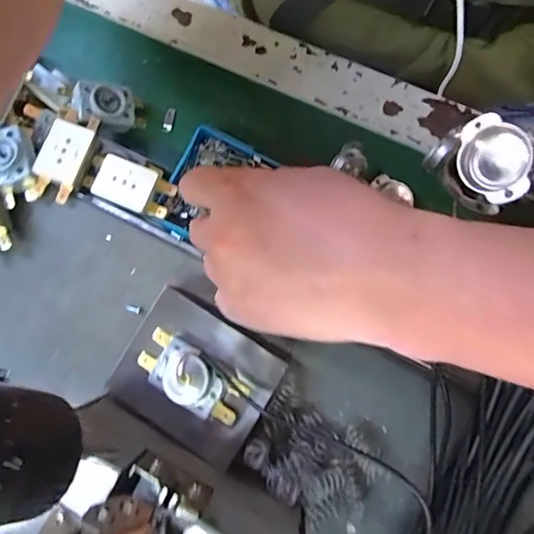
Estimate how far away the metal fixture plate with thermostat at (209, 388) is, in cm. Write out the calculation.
Opposite edges: (133, 338), (259, 418)
Actual size ~ 8.1 cm
Size in the image = sqrt((259 - 133)**2 + (418 - 338)**2) = 149 px
Focal length ~ 490 px
Depth = focal length * actual size / size in the image = 490 * 8.1 / 149 = 26.6 cm
